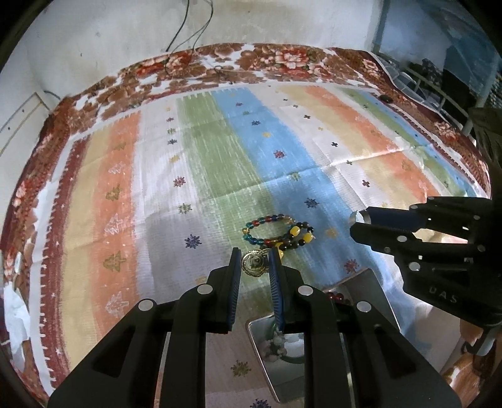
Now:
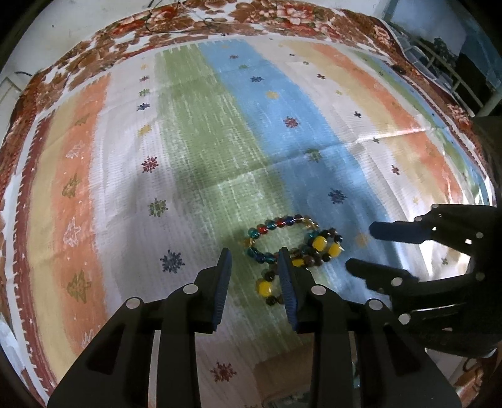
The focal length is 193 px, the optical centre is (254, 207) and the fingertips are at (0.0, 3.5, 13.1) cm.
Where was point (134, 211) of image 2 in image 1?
[167, 211]
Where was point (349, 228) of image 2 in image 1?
[321, 225]
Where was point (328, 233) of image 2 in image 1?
[301, 224]
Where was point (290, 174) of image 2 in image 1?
[276, 188]
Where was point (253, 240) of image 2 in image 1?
[249, 230]
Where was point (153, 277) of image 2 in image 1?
[177, 253]
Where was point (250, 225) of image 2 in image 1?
[247, 221]
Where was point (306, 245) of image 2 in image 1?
[286, 234]
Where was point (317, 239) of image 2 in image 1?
[293, 228]
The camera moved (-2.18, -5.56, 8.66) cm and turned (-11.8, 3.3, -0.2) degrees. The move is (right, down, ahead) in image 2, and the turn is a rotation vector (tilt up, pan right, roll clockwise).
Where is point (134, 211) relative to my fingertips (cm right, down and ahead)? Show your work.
In image 1: (167, 211)
Lens distortion: significant, but it mostly cancels in the depth
With the camera's turn undone = (167, 211) rotated by (11.8, -3.3, 0.2) degrees = (152, 170)
Parallax in y = 170 - 211 = -41 px
Pixels from centre = 170 - 207 = -37 px
Depth = (focal length * move down - pixels from centre * move ahead) / parallax = (193 * (-5.56) - (-37) * 8.66) / (-41) = (-1073.08 - (-320.42)) / (-41) = -752.66 / (-41) = 18.4 cm
Right of the camera: about -13.3 cm
Down from the camera: about 0.5 cm
From the fingertips = (right, down, depth) - fingertips = (-13.3, 0.5, 18.4) - (0.0, 3.5, 13.1) = (-13.3, -3.0, 5.3) cm
Between the fingers? no
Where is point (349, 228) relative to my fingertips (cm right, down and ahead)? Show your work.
In image 1: (321, 225)
Lens distortion: small
With the camera's turn undone = (321, 225) rotated by (11.8, -3.3, 0.2) degrees = (309, 185)
Parallax in y = 185 - 228 = -43 px
Pixels from centre = 185 - 207 = -22 px
Depth = (focal length * move down - pixels from centre * move ahead) / parallax = (193 * (-5.56) - (-22) * 8.66) / (-43) = (-1073.08 - (-190.52)) / (-43) = -882.56 / (-43) = 20.5 cm
Right of the camera: about 11.1 cm
Down from the camera: about 2.5 cm
From the fingertips = (right, down, depth) - fingertips = (11.1, 2.5, 20.5) - (0.0, 3.5, 13.1) = (11.1, -1.0, 7.4) cm
Between the fingers? no
